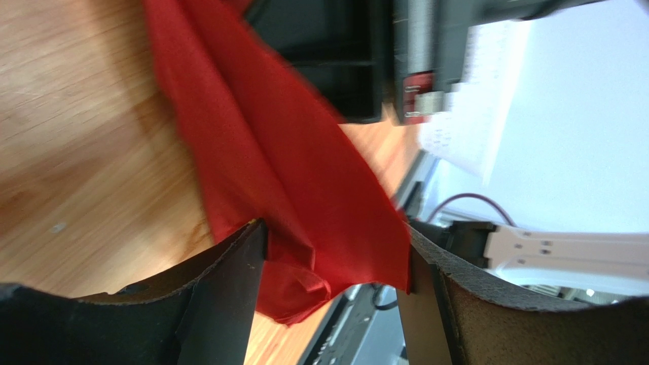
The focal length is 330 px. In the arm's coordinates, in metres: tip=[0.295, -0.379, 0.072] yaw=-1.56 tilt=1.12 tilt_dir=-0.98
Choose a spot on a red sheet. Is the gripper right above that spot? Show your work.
Red sheet: at (285, 173)
Spot straight below the gripper: (228, 199)
Offset right in the image ≈ -0.021 m, after correcting for the viewing angle (in raw pixels, the point is right of the landing spot)
Offset up in the image ≈ 0.031 m
Image right, in the arm's axes = (cos(yaw), sin(yaw)) = (cos(-1.56), sin(-1.56)) = (0.011, -1.000)
Image up, in the arm's axes = (-sin(yaw), cos(yaw)) = (1.000, 0.011)
Move = offset right * image right + offset up * image up = -0.021 * (0.011, -1.000) + 0.031 * (1.000, 0.011) = (0.031, 0.021) m
Goal = tip + move = (0.295, -0.379) + (0.031, 0.021) = (0.326, -0.358) m
Distance to move = sqrt(0.031^2 + 0.021^2) = 0.037 m
Lined up (within 0.02 m)? 0.037 >= 0.02, so no
